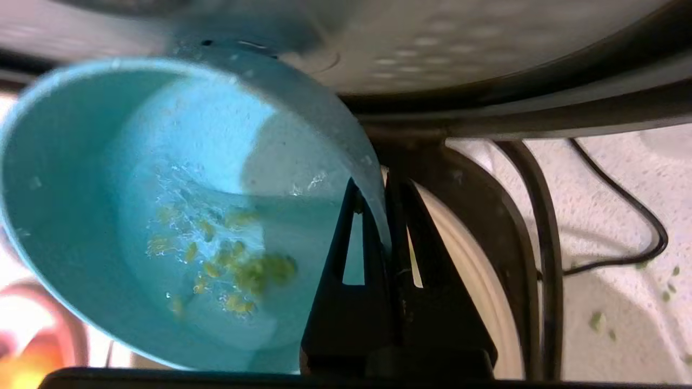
[INFO] point [491, 275] z-depth: 19.1 centimetres
[INFO] point [580, 195] z-depth: 34.5 centimetres
[INFO] point [623, 222] z-depth: 33.2 centimetres
[INFO] point [684, 151] z-depth: 33.3 centimetres
[INFO] point [658, 202] z-depth: 33.0 centimetres
[INFO] point [576, 152] z-depth: 35.7 centimetres
